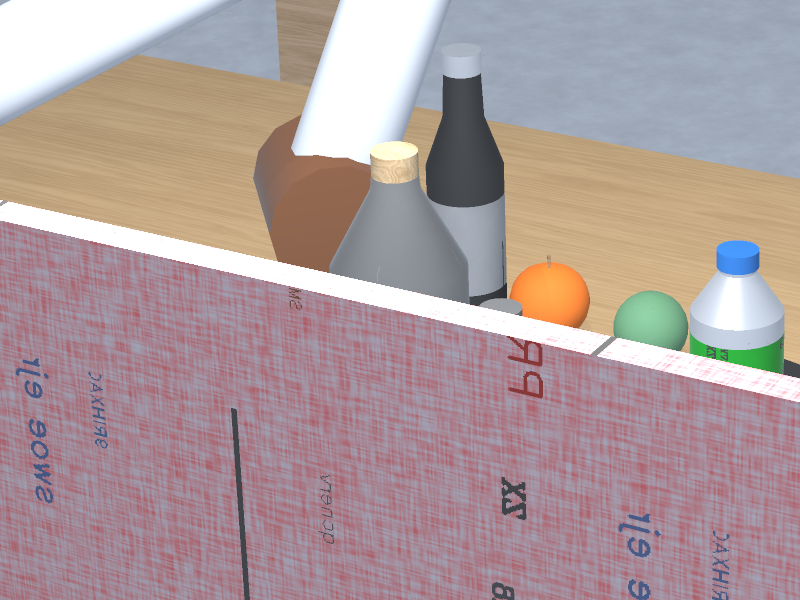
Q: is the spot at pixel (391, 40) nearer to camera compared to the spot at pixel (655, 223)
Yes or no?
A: yes
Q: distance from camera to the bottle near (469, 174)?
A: about 7.3 feet
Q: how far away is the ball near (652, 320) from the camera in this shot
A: about 7.2 feet
